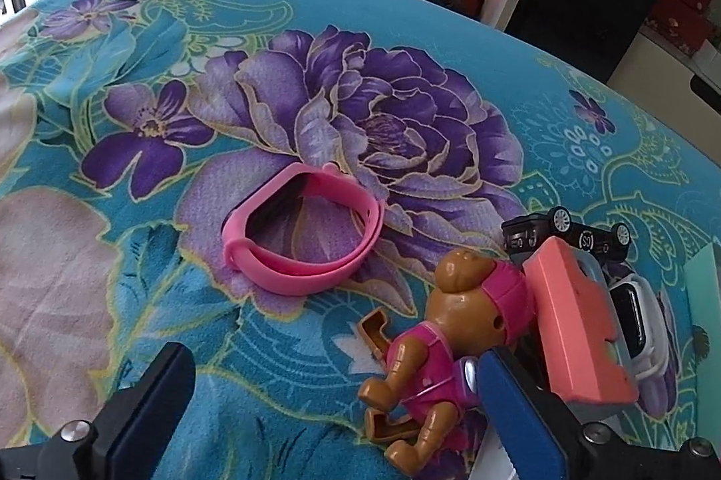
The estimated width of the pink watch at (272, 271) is 5 centimeters.
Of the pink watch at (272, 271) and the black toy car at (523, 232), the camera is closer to the pink watch.
